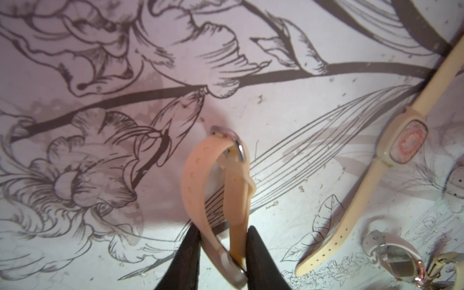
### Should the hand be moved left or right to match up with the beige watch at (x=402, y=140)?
right

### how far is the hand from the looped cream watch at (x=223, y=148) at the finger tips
around 5.2cm

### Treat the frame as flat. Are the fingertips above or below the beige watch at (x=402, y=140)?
below

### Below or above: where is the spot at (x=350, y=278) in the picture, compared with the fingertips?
below

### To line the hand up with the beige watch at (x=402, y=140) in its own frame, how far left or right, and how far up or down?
right by 12.1cm / up by 3.9cm

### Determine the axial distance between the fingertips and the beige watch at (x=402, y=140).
around 3.6cm

